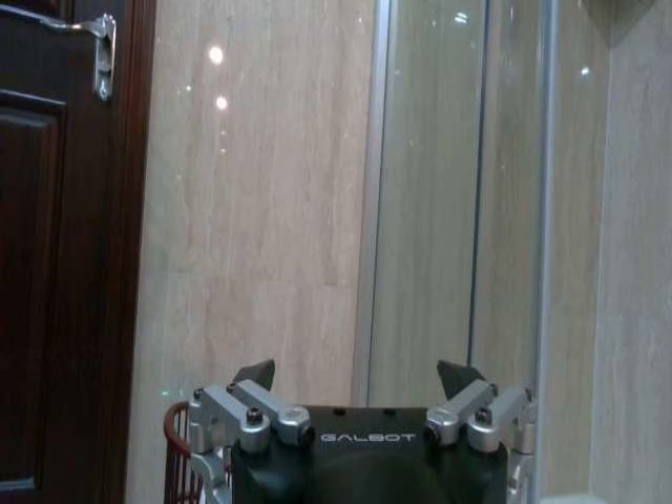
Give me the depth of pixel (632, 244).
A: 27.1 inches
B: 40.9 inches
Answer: B
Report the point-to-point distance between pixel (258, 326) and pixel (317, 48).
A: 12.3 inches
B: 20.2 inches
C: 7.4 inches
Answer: B
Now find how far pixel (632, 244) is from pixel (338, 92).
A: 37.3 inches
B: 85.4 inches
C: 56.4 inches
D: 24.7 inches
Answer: A
